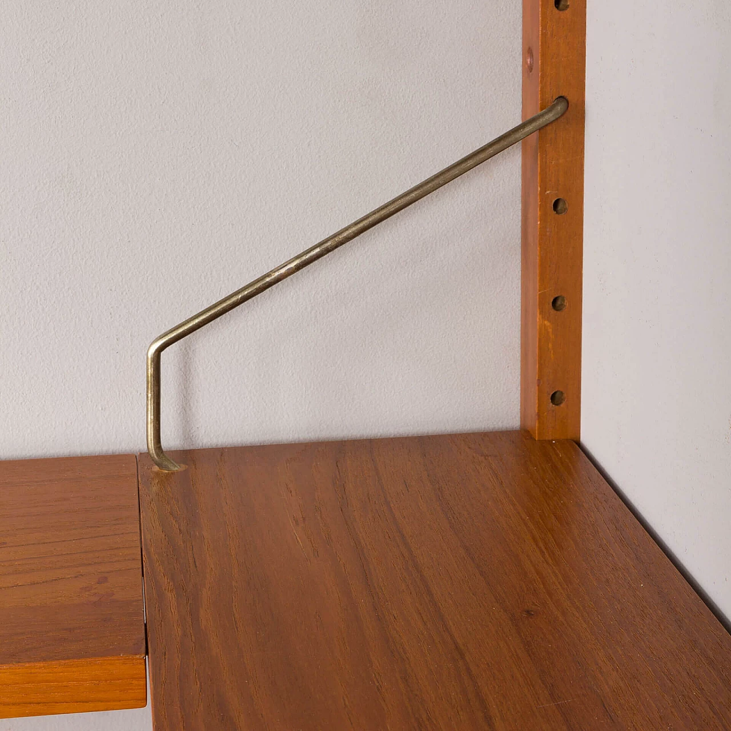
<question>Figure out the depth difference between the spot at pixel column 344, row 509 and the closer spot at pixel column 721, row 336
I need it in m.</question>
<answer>Roughly 0.094 m.</answer>
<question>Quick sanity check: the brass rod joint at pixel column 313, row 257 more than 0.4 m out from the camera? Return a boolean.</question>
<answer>True</answer>
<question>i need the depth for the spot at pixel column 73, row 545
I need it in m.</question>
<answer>Roughly 0.616 m.</answer>
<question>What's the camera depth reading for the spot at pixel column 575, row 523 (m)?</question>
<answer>Roughly 0.622 m.</answer>
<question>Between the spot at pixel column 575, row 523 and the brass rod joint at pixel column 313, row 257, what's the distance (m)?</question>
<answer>Roughly 0.180 m.</answer>
